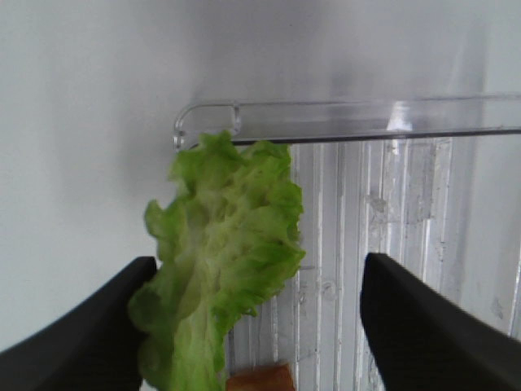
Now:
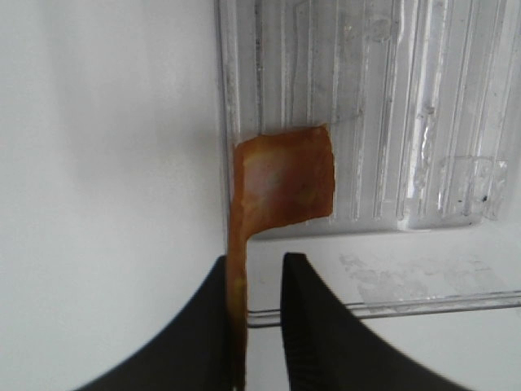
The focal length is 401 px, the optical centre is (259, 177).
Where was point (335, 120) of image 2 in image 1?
[296, 358]
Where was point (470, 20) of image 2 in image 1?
hidden
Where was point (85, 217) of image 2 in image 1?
out of view
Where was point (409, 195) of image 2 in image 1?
out of view
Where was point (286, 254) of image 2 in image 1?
on the gripper
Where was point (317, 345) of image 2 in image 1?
on the gripper
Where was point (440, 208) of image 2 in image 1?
out of view
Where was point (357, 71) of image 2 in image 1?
[312, 321]
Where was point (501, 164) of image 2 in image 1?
hidden
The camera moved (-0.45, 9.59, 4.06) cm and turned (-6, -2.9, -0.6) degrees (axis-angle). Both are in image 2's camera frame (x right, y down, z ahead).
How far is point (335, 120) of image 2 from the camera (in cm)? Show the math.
In image 1: (296, 358)
Lens distortion: small
Without the rotation = (296, 358) rotated by (6, 2.9, 0.6) degrees = (313, 311)
Shift in y = 311 - 120 = 191 px
Pixels from centre = 311 - 177 = 134 px
Depth = (focal length * move down - pixels from centre * move ahead) / shift = (401 * 9.59 - 134 * 4.06) / 191 = (3845.59 - 544.04) / 191 = 3301.55 / 191 = 17.3 cm
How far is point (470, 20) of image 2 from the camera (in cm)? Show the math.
In image 1: hidden, so can't triangulate
Estimated depth ≈ 16.6 cm
